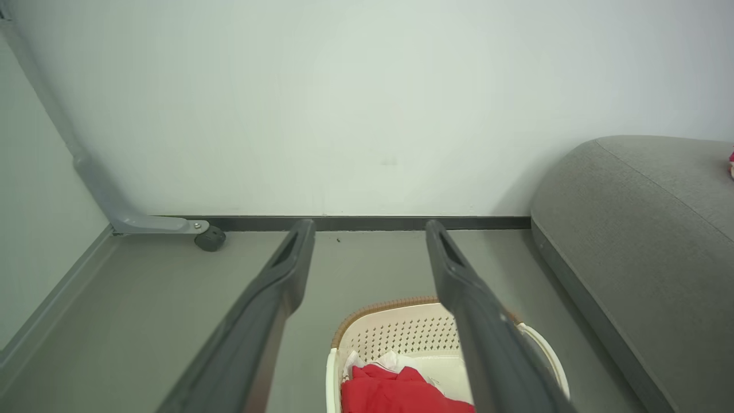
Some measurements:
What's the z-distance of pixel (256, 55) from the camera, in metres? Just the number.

0.464

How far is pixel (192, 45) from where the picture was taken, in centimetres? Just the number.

44.4

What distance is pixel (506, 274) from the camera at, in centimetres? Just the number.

67.2

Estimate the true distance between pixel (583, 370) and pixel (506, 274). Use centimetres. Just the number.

23.6

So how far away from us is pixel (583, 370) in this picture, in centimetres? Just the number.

51.2

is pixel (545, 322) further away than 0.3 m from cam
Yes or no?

yes

